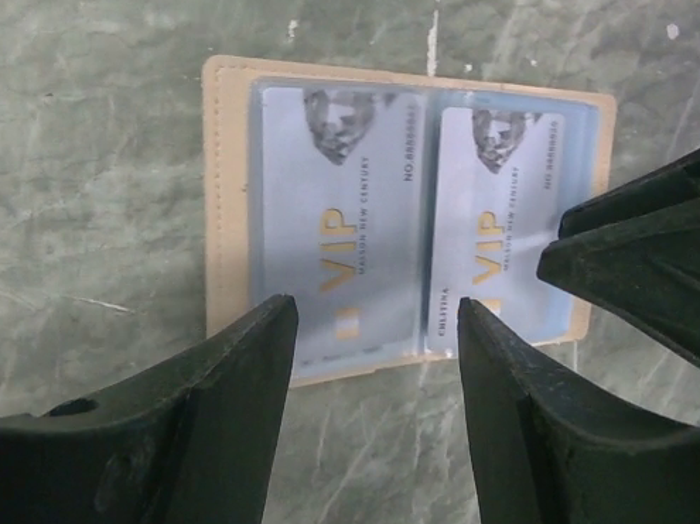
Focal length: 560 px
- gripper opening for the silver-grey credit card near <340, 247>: 5.9 centimetres
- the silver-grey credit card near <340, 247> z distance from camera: 18.7 centimetres
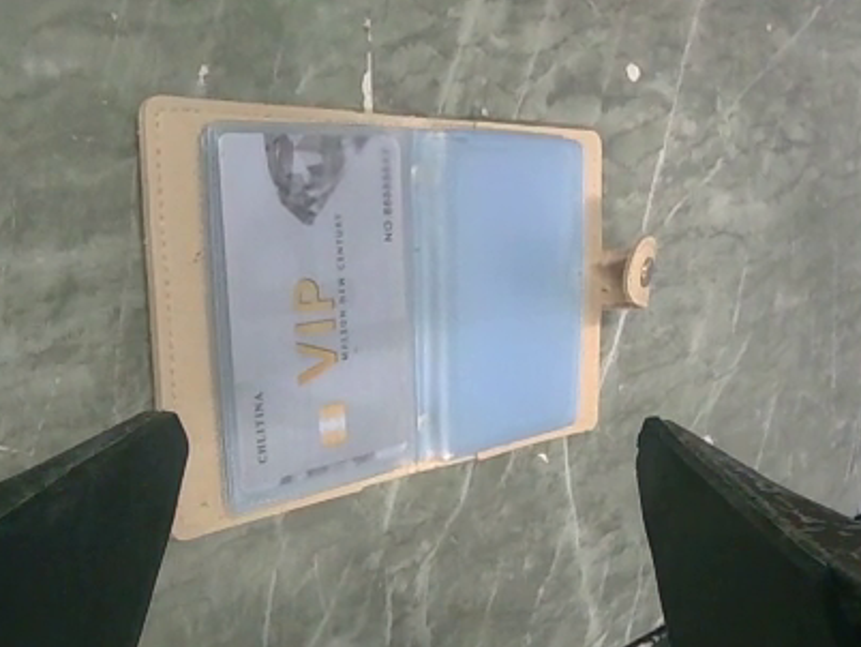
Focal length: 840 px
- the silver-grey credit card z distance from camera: 22.9 centimetres
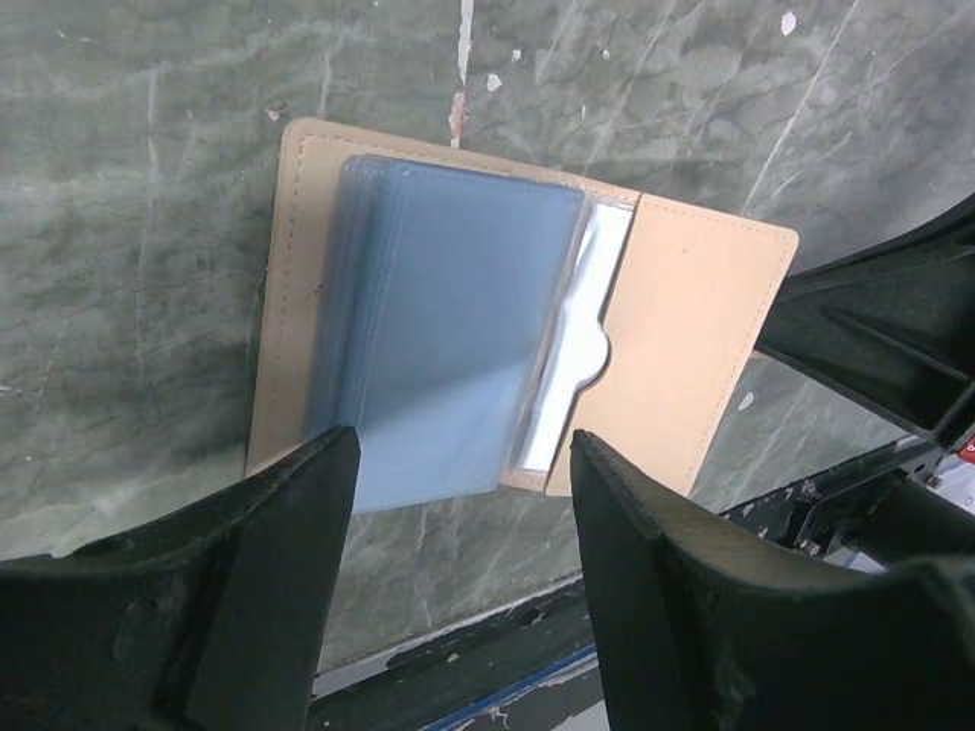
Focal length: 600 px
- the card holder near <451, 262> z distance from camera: 14.2 centimetres
